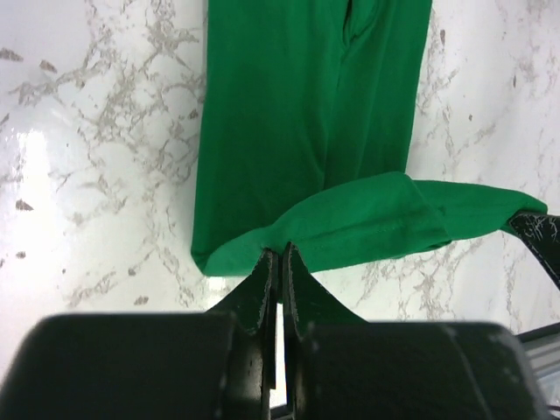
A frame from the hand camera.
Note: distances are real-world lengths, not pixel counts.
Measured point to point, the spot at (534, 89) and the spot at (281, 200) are 36.0 centimetres apart.
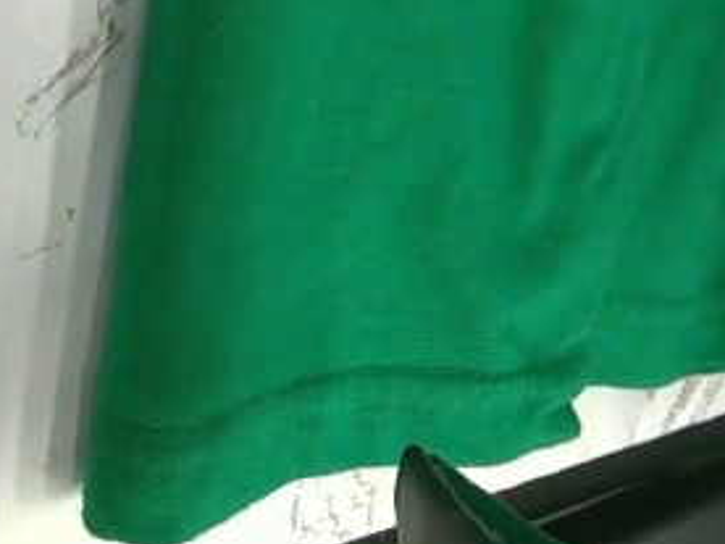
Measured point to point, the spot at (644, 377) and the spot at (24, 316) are 16.1 centimetres apart.
